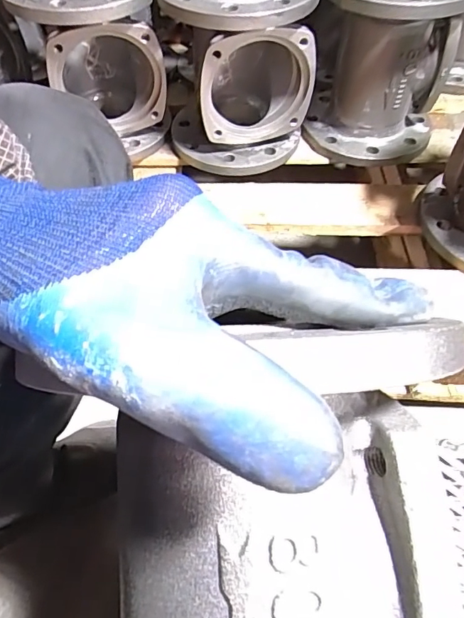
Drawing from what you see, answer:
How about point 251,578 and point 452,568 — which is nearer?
point 251,578

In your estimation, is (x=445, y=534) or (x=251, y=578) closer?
(x=251, y=578)

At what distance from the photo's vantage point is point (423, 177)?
2.268ft

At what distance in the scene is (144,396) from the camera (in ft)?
0.376

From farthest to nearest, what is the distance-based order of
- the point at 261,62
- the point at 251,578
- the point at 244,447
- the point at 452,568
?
1. the point at 261,62
2. the point at 452,568
3. the point at 251,578
4. the point at 244,447

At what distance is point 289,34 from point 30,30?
0.482 meters

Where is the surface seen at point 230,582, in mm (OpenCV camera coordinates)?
(-1, 95, 176)

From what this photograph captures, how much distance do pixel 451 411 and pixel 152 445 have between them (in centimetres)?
56.3

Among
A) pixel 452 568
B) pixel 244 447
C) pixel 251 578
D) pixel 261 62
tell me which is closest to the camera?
pixel 244 447

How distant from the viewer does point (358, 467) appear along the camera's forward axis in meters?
0.200

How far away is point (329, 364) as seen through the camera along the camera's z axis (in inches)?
5.45

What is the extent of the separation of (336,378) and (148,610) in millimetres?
124

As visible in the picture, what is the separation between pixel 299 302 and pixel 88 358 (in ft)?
0.236

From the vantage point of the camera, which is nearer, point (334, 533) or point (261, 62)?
point (334, 533)

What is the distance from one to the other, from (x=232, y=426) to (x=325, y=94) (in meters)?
0.739

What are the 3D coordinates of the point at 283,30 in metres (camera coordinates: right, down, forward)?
(0.060, -0.325, 0.525)

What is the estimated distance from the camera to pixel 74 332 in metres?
0.118

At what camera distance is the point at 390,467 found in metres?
0.195

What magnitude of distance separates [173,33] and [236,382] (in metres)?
0.987

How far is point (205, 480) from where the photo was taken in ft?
0.586

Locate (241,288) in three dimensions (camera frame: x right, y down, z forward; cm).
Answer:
(0.3, -0.7, 15.4)

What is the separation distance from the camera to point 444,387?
61.6 centimetres

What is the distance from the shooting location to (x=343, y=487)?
19.3 centimetres
